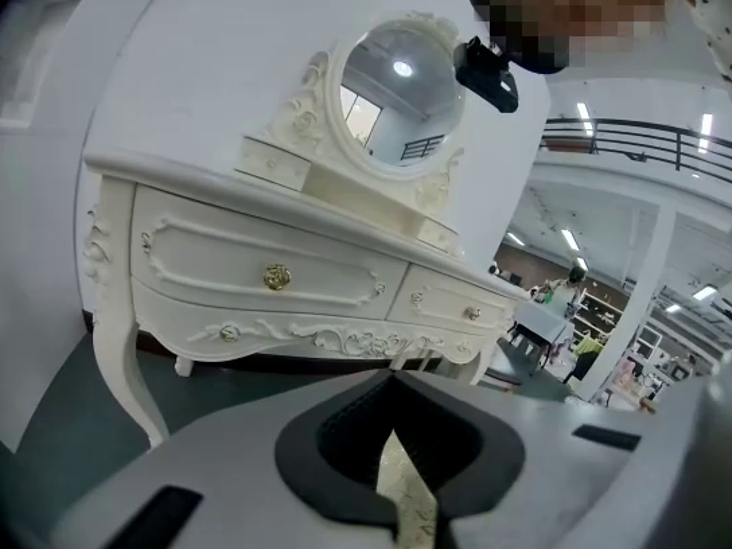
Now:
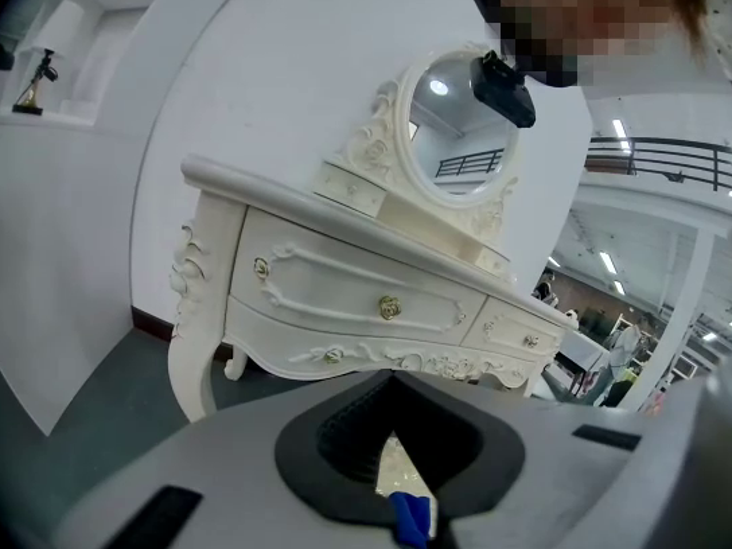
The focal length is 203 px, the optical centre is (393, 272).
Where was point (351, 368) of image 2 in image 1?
[258, 347]
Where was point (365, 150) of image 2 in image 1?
[292, 122]
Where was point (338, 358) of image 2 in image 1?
[235, 336]
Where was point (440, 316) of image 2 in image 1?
[352, 288]
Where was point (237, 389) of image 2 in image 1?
[187, 385]
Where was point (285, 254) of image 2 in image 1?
[161, 225]
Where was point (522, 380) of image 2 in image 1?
[471, 355]
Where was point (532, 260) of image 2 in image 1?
[485, 234]
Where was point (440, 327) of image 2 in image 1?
[355, 300]
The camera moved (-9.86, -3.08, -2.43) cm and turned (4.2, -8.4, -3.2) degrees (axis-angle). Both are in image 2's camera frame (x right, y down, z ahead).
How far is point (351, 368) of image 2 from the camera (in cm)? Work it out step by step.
In image 1: (258, 347)
Lens distortion: too large to triangulate
Depth ≈ 29.6 cm
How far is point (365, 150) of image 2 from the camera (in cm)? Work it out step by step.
In image 1: (292, 122)
Lens distortion: too large to triangulate
Depth ≈ 53.2 cm
